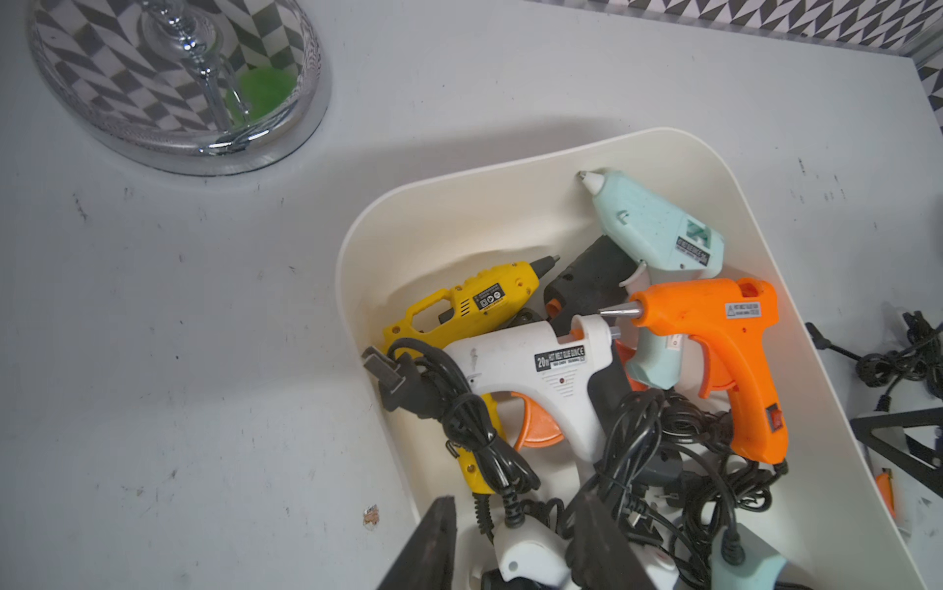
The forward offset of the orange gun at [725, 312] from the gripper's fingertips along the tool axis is 11.6 centimeters.
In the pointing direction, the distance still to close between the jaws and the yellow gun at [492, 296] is 13.5 centimeters.
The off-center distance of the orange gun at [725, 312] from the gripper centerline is 14.4 centimeters right.
